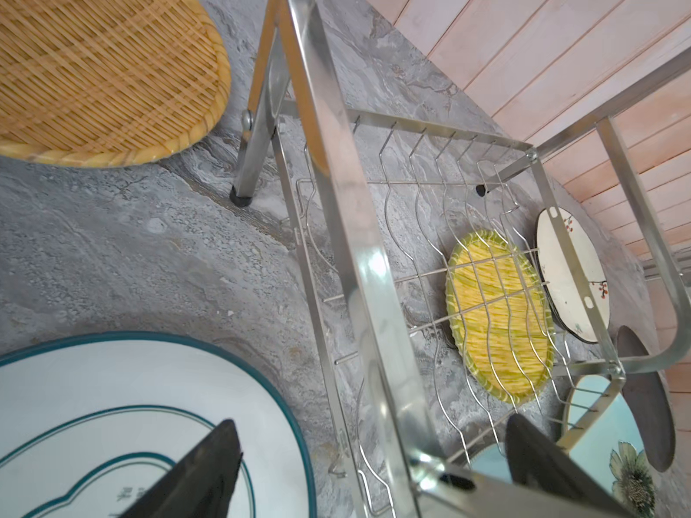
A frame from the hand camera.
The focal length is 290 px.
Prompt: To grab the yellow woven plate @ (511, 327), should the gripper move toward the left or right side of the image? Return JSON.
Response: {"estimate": "right"}

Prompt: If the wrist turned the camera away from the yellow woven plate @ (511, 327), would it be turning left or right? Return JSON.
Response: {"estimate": "left"}

